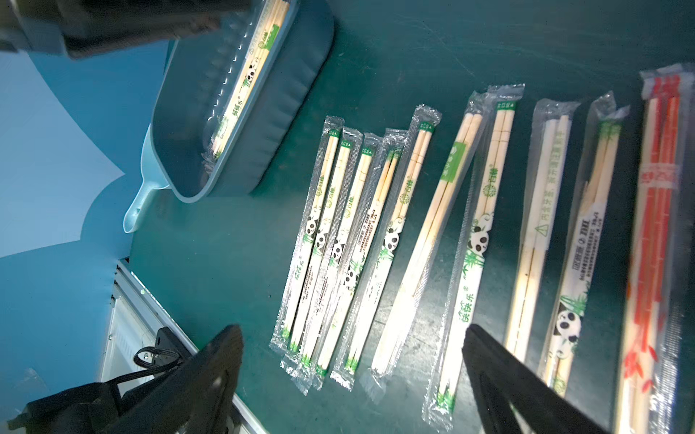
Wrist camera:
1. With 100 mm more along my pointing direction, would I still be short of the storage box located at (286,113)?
yes
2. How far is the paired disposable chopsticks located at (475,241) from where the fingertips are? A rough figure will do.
120 mm
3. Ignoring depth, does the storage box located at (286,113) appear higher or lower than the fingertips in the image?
higher
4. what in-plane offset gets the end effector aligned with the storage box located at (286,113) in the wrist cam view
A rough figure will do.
left: 64 mm / up: 58 mm
